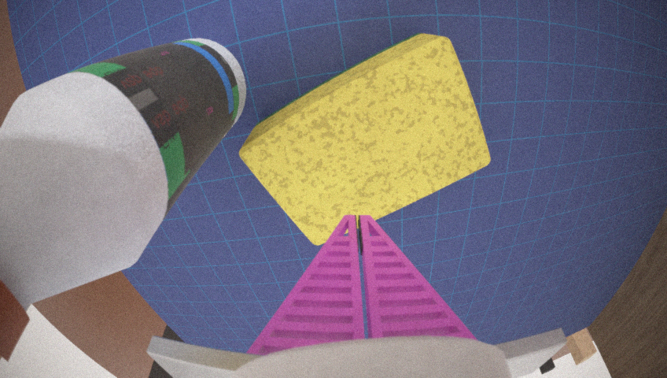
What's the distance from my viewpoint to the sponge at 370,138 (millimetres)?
About 130 millimeters from the camera.

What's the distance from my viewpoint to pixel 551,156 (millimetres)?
About 180 millimeters from the camera.

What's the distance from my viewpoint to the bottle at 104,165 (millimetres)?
About 51 millimeters from the camera.

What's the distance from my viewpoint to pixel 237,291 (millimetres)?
About 255 millimeters from the camera.

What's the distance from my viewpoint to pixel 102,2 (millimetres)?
About 113 millimeters from the camera.

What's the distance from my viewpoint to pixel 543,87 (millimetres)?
About 151 millimeters from the camera.

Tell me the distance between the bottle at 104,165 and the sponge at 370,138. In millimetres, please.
About 107 millimeters apart.

